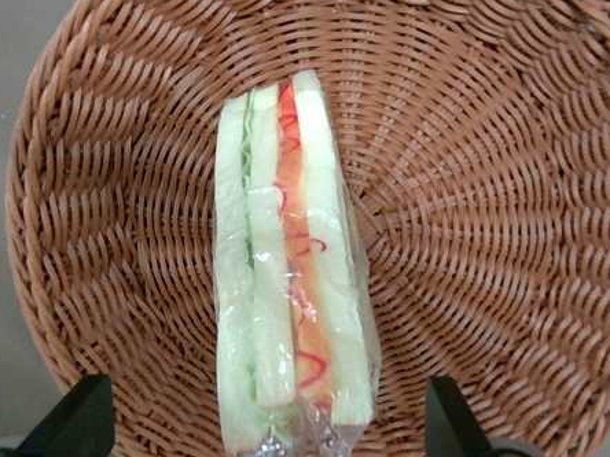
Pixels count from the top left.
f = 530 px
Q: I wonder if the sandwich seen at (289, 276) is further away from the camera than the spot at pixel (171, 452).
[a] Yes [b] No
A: b
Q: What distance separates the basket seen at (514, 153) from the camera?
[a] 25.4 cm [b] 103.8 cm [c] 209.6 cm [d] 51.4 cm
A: a
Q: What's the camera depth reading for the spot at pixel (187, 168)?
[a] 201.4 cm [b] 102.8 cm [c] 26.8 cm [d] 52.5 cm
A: c
